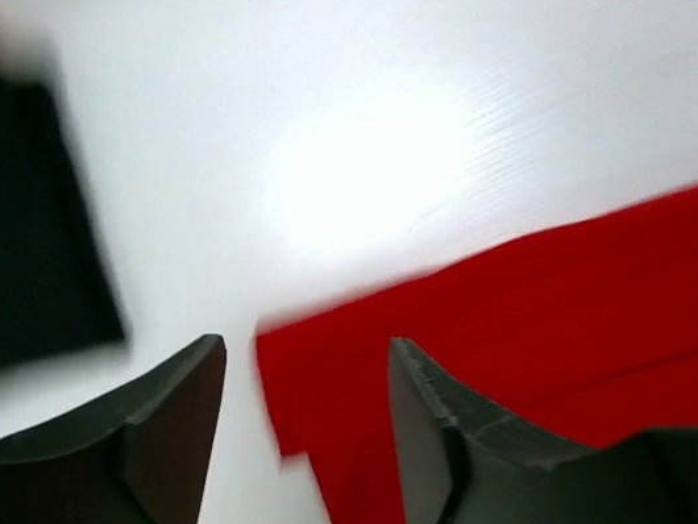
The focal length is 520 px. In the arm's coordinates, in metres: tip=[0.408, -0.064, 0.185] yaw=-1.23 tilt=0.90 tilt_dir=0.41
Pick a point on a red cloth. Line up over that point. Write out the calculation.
Red cloth: pixel (606, 325)
Going straight down, the gripper lands at: (341, 319)
Offset right in the image ≈ 0.158 m
Offset up in the image ≈ -0.002 m
Image right, in the arm's axes = (cos(yaw), sin(yaw)) = (cos(-1.23), sin(-1.23)) = (0.334, -0.942)
Image up, in the arm's axes = (-sin(yaw), cos(yaw)) = (0.942, 0.334)
Move = offset right × image right + offset up × image up = 0.158 × (0.334, -0.942) + (-0.002) × (0.942, 0.334) = (0.051, -0.150) m
New position = tip + move = (0.408, -0.064) + (0.051, -0.150) = (0.459, -0.214) m
Distance to move = √(0.051² + (-0.150)²) = 0.158 m
Lined up already (within 0.02 m)? 0.158 ≥ 0.02, so no
